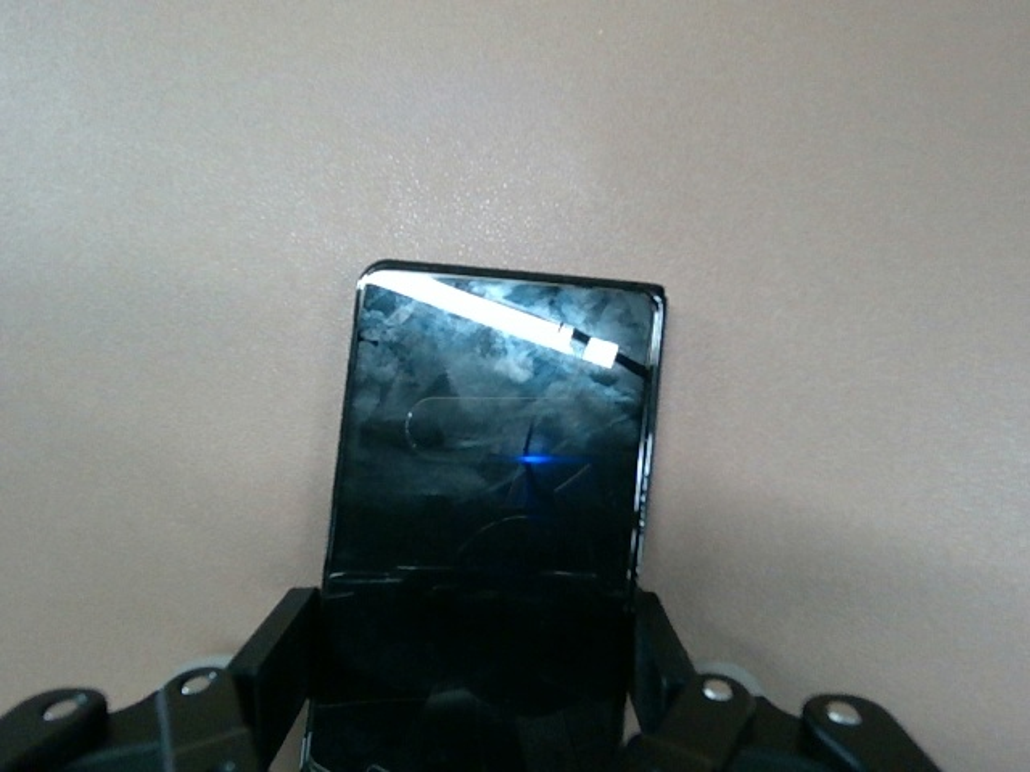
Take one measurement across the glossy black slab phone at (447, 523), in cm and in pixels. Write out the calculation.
True size ≈ 7.2 cm
Edge pixels: (333, 513), (639, 542)
Size in the image = sqrt((639 - 333)^2 + (542 - 513)^2) = 307 px
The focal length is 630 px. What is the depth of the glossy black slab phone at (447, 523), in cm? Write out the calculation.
Depth = focal length * true size / size in the image = 630 * 7.2 / 307 = 14.8 cm
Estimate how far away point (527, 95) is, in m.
0.155
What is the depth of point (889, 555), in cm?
14.8
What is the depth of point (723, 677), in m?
0.110
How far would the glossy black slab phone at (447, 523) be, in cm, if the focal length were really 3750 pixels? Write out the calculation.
Depth = focal length * true size / size in the image = 3750 * 7.2 / 307 = 87.9 cm
